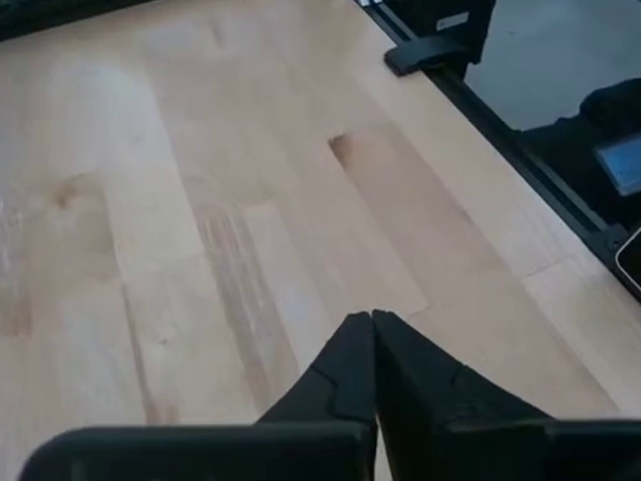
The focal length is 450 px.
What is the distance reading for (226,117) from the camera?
31.4 cm

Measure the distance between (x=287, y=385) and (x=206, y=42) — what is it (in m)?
0.295

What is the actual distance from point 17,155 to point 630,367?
1.246 feet

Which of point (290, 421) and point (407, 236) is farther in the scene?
point (407, 236)

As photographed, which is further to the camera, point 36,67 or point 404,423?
point 36,67

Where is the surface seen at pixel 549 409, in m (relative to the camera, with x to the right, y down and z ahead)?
(0.096, 0.071, 0.187)

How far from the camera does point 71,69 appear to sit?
36.6 centimetres

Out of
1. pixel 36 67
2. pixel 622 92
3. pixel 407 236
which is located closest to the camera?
pixel 407 236

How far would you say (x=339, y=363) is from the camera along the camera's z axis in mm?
76

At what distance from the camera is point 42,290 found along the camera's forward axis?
243mm

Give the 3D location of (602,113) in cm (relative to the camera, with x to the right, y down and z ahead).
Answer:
(36.2, -16.3, 57.2)

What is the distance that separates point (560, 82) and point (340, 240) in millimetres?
1574

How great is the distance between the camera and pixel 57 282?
24.5cm

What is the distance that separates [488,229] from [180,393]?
6.92 inches

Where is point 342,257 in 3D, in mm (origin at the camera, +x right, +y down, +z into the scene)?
(11, 9, 240)

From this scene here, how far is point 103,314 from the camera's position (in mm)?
231

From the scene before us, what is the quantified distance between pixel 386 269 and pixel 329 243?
3.5 cm

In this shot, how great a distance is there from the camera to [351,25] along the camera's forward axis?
0.369m

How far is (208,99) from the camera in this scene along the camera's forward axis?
327 millimetres

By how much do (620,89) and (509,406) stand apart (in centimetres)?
68.3

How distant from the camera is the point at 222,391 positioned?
0.203 m

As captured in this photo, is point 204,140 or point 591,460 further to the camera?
point 204,140

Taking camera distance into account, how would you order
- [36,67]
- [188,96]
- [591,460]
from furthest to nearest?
1. [36,67]
2. [188,96]
3. [591,460]
